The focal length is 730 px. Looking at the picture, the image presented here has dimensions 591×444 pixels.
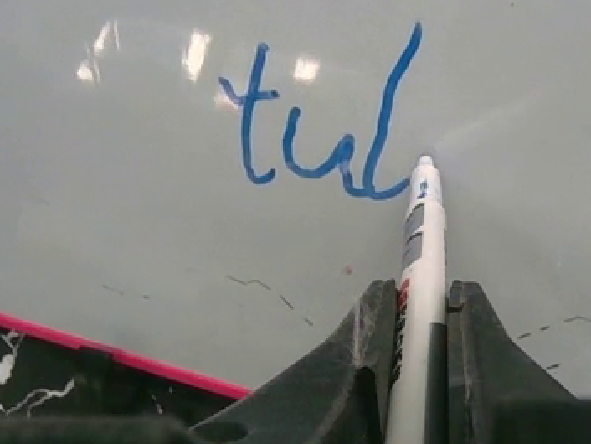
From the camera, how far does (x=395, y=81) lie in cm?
19.8

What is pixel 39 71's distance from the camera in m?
0.255

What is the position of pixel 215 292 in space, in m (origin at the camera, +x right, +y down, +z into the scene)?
(-0.026, 0.024, 0.265)

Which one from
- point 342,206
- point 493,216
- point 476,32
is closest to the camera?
point 476,32

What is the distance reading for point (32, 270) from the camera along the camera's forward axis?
0.303m

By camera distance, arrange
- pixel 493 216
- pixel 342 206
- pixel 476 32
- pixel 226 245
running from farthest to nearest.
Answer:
pixel 226 245 → pixel 342 206 → pixel 493 216 → pixel 476 32

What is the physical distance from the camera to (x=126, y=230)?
271 millimetres

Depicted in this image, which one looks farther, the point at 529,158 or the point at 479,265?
the point at 479,265

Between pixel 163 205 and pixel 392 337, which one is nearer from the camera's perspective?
pixel 392 337

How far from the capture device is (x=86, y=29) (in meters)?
0.239

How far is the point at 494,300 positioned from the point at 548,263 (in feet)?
0.072

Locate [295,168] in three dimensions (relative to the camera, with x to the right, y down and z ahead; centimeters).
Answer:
(0.1, -1.6, 22.6)

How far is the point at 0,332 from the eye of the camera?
349 millimetres

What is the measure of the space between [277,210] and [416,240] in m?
0.083

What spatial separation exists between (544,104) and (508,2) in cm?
2.8

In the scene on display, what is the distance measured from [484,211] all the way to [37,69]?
0.497ft

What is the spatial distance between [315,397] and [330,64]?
13.4cm

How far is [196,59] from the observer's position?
0.225 meters

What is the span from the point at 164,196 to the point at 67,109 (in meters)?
0.041

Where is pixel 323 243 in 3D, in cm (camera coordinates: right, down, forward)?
(1.0, 0.7, 23.4)

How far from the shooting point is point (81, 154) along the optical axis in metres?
0.264

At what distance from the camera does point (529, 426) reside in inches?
1.33

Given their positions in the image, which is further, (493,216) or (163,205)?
(163,205)
